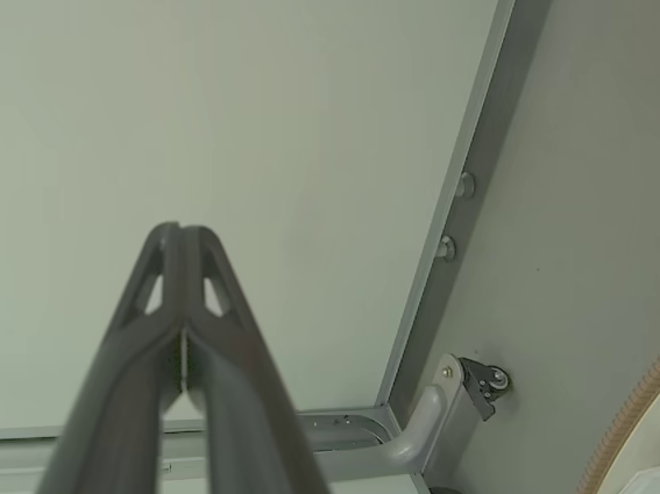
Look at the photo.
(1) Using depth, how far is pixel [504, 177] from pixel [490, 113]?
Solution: 9 centimetres.
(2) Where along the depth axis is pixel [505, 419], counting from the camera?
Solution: 85 centimetres.
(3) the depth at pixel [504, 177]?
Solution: 82 centimetres.
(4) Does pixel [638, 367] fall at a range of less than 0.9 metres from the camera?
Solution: Yes.
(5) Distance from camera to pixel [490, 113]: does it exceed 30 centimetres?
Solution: Yes.
